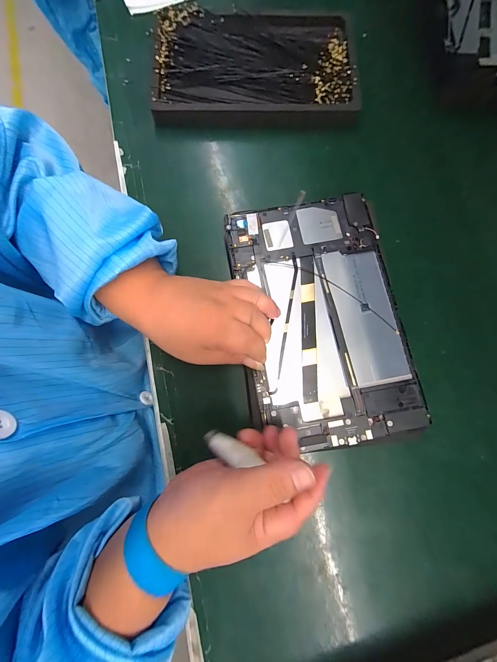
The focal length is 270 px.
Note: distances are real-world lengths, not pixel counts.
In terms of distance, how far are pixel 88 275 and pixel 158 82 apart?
29.2 cm

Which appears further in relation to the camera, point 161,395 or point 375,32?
point 375,32

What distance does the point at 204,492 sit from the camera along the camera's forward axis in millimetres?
163

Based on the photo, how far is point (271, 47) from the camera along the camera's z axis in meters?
0.33

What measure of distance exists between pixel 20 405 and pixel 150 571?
0.455 feet

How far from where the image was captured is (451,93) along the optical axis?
1.070 ft

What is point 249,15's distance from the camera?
0.34 m

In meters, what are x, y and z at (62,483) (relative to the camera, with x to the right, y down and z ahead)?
(-0.149, 0.122, 0.216)

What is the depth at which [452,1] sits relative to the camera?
33.4cm

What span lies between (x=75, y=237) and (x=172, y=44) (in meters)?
0.32

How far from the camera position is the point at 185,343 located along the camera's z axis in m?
0.22

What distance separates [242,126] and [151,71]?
128 mm

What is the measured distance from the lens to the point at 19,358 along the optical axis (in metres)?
0.18

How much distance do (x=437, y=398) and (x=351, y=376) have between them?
0.10 meters

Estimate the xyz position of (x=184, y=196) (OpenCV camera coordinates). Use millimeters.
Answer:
(-76, -162, 322)

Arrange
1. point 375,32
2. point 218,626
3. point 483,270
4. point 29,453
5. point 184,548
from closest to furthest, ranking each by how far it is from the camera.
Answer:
point 184,548, point 29,453, point 218,626, point 483,270, point 375,32

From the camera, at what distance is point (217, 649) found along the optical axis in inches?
9.19

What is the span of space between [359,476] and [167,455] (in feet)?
0.61

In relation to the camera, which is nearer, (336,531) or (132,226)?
(132,226)

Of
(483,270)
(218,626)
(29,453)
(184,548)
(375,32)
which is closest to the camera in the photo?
(184,548)

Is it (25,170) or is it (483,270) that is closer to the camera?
(25,170)

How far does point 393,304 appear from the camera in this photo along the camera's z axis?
26.2 cm

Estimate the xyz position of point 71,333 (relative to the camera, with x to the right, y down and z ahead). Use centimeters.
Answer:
(-14.9, 0.2, 22.6)
